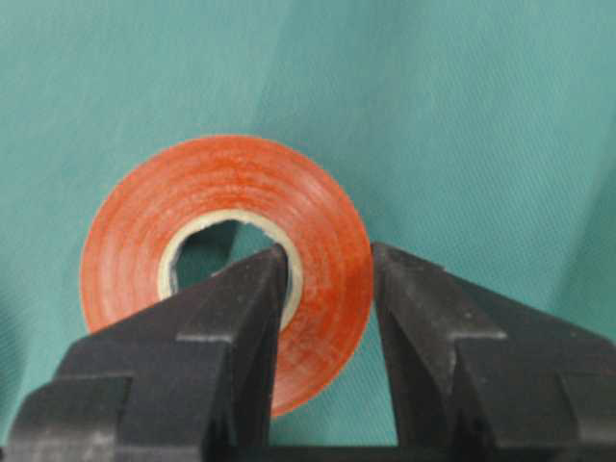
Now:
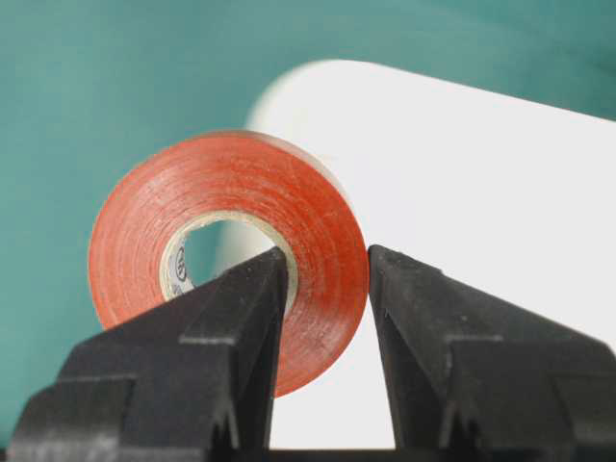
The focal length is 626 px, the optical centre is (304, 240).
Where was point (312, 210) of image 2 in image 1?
moved
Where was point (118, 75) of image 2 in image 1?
[509, 35]
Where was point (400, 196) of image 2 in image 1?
out of view
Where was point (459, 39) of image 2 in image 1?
out of view
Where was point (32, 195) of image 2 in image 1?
[379, 177]
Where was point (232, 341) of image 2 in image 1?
on the gripper
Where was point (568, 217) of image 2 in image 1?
out of view
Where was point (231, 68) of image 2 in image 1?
out of view
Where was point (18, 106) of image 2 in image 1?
[382, 57]
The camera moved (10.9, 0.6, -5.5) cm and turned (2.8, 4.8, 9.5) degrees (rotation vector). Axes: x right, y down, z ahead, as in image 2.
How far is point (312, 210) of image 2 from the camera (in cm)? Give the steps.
Same point in image 1: it moved, so can't triangulate
Depth by eye ≈ 15.6 cm
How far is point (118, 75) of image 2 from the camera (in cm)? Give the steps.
Same point in image 1: (509, 35)
Lens distortion: small
Without the rotation = (509, 35) rotated by (-2.8, -4.8, -9.5) degrees = (417, 47)
Shift in x = 417 − 118 = 299 px
Pixels from centre = 417 − 304 = 113 px
Depth = (focal length × move right − pixels from centre × move ahead) / shift = (626 × 10.9 − 113 × (-5.5)) / 299 = (6823.4 − (-621.5)) / 299 = 7444.9 / 299 = 24.9 cm
